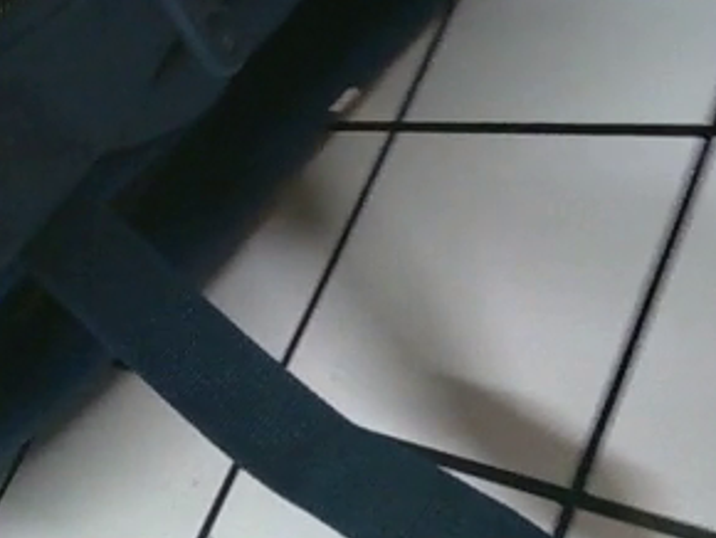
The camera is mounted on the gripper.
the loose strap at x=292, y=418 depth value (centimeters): 21.7
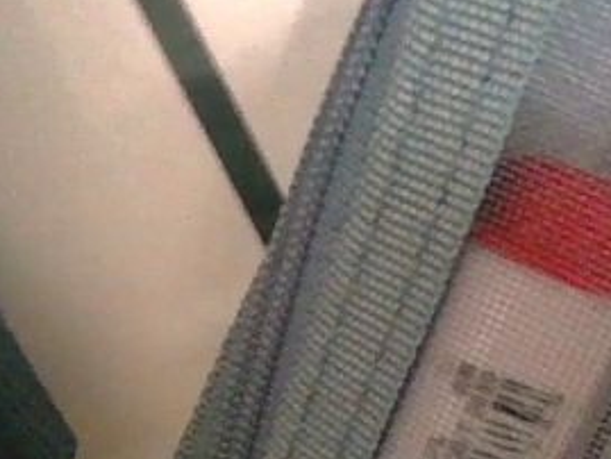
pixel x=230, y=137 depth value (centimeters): 8.6
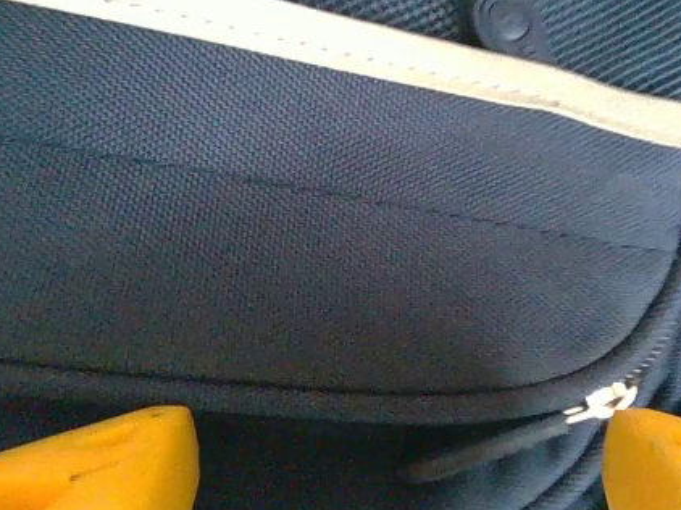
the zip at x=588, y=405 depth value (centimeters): 11.3
